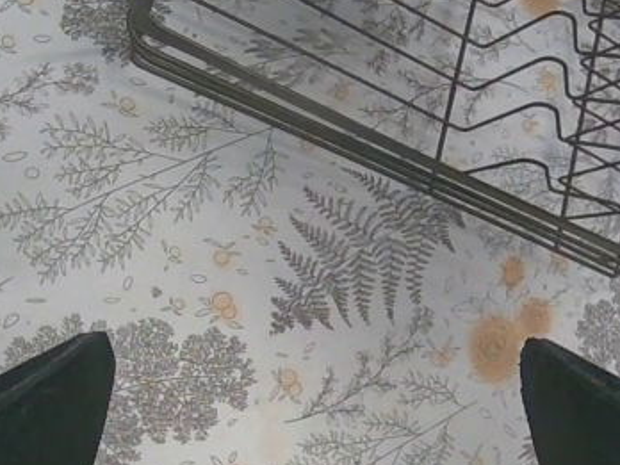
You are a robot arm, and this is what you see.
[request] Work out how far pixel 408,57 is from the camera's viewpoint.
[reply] 46cm
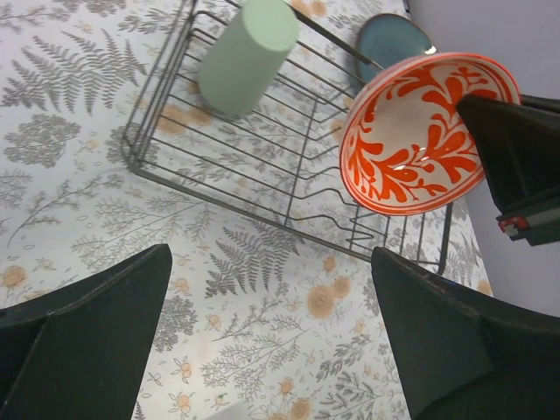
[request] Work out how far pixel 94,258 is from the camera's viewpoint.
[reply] 37cm
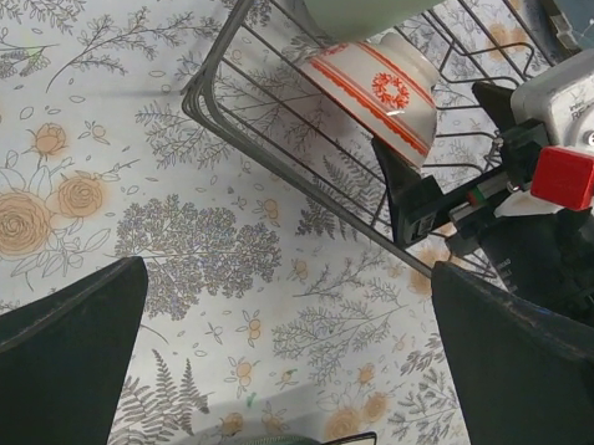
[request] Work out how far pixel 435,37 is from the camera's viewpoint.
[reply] 47cm
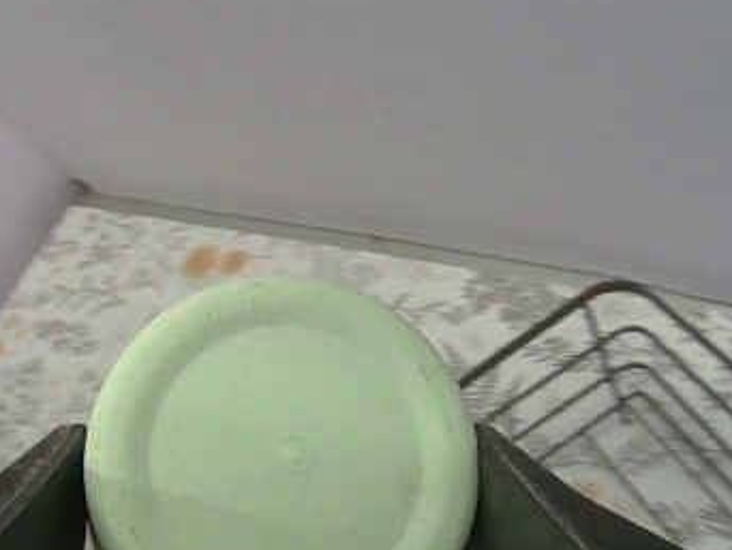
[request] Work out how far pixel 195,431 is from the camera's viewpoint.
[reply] 13cm
